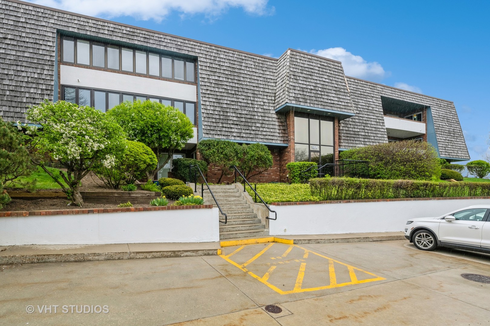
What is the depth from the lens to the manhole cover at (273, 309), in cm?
414.5
